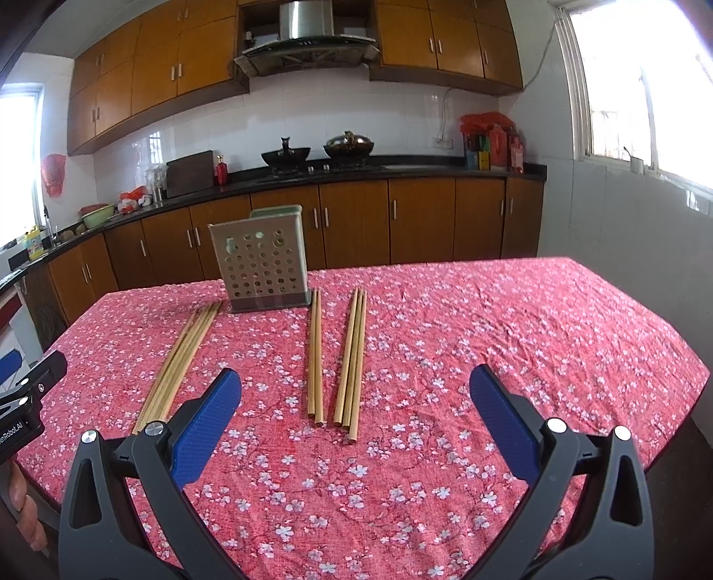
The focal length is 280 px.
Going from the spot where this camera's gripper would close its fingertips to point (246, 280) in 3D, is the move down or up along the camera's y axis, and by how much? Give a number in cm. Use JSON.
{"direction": "up", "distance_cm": 5.0}

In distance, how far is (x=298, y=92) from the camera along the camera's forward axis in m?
1.596

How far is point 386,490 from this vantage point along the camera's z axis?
0.163 m

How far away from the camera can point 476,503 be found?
14.2 cm

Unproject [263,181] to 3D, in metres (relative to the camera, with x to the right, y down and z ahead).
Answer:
(-0.545, -0.639, 1.469)

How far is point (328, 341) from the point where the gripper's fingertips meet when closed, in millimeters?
212

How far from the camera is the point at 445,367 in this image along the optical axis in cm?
28.0

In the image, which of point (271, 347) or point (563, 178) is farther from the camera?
point (563, 178)

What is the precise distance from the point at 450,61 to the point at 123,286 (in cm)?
274.9

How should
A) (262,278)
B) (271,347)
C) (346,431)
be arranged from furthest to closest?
1. (262,278)
2. (271,347)
3. (346,431)

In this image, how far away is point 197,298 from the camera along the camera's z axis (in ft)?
1.503

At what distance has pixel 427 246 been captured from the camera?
1.630 m

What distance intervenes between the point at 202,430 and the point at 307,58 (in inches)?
78.77

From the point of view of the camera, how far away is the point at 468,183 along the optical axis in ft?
4.856

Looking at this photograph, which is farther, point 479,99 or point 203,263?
point 479,99

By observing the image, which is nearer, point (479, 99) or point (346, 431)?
point (346, 431)

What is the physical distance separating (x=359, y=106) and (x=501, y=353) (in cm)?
201.1

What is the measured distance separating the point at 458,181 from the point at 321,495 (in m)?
1.661

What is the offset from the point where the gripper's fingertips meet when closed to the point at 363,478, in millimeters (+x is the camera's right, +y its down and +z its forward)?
(5, 107, 45)

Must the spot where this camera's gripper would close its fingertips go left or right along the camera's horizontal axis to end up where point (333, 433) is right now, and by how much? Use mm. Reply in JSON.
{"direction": "left", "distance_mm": 21}

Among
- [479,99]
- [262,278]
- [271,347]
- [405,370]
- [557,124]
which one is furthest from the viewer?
[479,99]

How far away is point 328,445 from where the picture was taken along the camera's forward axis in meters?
0.203

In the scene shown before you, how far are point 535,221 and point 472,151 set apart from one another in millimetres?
720

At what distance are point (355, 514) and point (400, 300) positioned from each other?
0.315m

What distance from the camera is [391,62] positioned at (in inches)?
50.32

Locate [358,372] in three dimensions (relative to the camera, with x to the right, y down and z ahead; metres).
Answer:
(0.002, 0.085, 0.277)

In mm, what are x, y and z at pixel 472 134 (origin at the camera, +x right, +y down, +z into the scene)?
(898, -1200, 1744)
